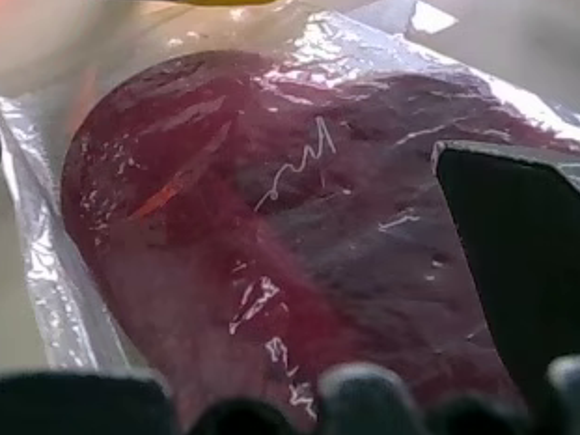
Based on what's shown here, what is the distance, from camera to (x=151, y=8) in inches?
15.29

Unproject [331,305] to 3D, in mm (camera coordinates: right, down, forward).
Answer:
(10, 23, 203)

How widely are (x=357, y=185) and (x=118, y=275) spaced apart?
8.2 cm

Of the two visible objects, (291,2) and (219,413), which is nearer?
(219,413)

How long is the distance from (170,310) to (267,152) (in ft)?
0.20

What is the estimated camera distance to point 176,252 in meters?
0.23

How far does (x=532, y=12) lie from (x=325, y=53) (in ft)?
0.39

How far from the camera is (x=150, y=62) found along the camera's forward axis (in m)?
0.35

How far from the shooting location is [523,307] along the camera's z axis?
8.8 cm

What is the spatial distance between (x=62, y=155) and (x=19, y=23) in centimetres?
13.2

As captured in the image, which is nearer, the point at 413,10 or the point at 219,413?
the point at 219,413

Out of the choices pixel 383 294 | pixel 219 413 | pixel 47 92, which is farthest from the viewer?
pixel 47 92

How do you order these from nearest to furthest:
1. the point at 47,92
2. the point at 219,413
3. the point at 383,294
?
the point at 219,413 → the point at 383,294 → the point at 47,92

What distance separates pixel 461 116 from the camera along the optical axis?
9.71 inches

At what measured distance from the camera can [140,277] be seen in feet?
0.77

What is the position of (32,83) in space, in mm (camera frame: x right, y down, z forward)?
(-127, -66, 348)

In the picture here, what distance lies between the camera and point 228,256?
22.4 cm

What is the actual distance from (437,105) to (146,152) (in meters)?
0.10

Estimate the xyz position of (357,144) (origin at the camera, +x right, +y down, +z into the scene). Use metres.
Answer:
(0.021, -0.023, 0.241)

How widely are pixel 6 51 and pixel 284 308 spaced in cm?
24.9

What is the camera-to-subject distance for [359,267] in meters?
0.21

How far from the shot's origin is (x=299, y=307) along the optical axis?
205mm

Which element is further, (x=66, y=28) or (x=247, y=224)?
(x=66, y=28)
